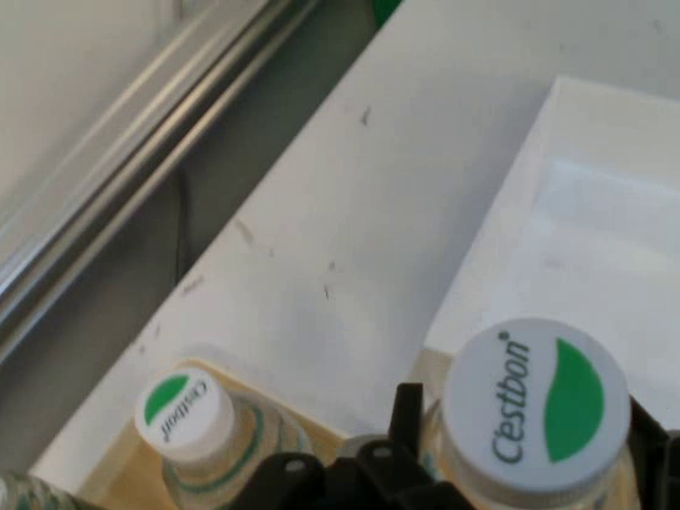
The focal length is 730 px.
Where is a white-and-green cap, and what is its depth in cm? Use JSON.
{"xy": [535, 401], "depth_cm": 14.6}
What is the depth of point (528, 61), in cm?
57.2
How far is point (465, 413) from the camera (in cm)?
14.5
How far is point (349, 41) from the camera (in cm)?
92.2
